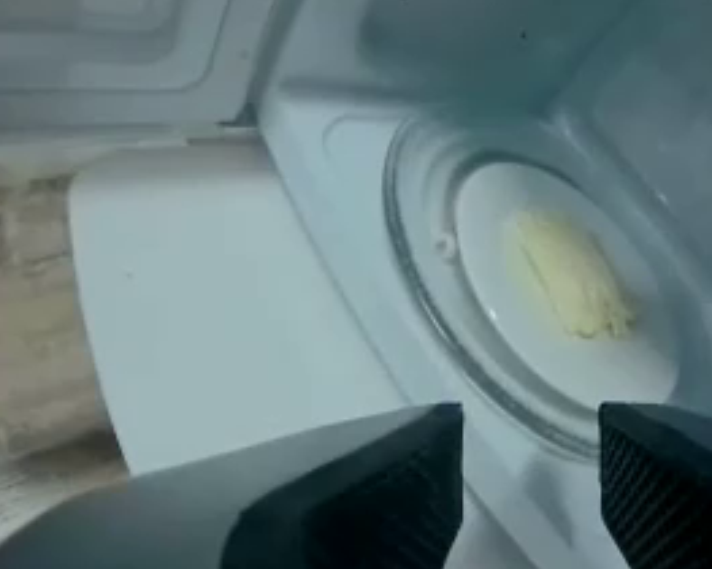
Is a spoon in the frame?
no
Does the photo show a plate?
yes
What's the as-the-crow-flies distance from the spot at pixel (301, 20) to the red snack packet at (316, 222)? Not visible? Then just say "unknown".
unknown
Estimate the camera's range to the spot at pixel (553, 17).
~213mm
